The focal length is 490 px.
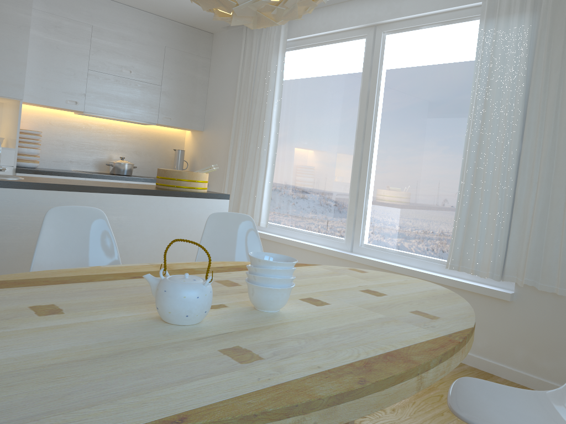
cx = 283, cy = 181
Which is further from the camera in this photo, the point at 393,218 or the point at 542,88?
the point at 393,218

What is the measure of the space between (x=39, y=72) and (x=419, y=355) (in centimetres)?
443

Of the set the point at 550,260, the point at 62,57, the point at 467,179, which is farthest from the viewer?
the point at 62,57

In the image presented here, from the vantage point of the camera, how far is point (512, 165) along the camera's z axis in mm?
3038

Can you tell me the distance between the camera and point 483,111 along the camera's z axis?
321cm

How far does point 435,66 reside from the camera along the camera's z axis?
12.1 feet

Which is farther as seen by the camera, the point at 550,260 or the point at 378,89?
the point at 378,89

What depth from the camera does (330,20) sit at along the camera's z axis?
14.4ft

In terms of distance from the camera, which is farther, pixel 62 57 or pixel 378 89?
pixel 62 57

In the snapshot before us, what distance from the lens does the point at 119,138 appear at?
18.0ft

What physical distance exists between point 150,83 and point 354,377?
477cm

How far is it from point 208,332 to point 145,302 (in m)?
0.30

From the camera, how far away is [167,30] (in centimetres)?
534

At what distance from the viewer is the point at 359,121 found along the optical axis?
4.15 meters

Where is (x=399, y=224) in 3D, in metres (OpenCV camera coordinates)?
(0.92, 0.34, 3.83)

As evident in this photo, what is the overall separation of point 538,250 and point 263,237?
2.54m

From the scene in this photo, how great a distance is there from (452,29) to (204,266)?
8.86 feet

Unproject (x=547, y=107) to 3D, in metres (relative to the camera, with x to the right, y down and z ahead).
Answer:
(1.59, -0.44, 2.95)

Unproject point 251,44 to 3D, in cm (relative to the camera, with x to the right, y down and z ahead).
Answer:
(-33, -143, 512)

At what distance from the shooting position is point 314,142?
4.57 metres

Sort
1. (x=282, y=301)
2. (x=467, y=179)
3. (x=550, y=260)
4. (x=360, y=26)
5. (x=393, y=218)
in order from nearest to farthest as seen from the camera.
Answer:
(x=282, y=301) → (x=550, y=260) → (x=467, y=179) → (x=393, y=218) → (x=360, y=26)

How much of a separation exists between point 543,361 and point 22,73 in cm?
450

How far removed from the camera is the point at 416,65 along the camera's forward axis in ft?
12.5
